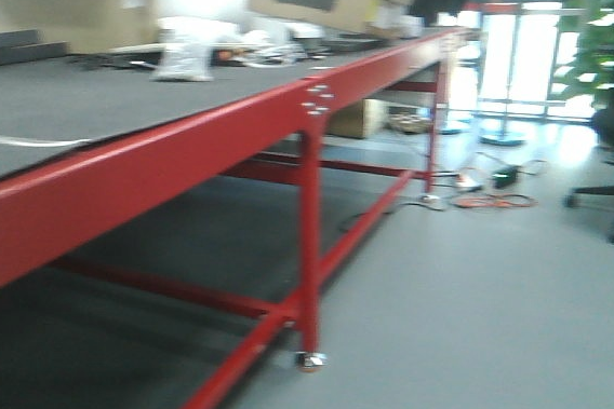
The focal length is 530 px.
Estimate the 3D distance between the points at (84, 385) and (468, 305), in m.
1.186
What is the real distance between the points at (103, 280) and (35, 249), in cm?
125.3
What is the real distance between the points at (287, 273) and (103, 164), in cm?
139.2
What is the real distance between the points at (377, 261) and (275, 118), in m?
1.243
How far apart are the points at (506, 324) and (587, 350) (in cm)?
23.5
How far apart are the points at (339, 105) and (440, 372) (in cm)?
77.5
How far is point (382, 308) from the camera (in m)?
1.775
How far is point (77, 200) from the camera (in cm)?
62.3
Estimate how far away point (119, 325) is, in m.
1.754
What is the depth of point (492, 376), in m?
1.452
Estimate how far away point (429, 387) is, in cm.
143.2
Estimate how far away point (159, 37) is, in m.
1.782
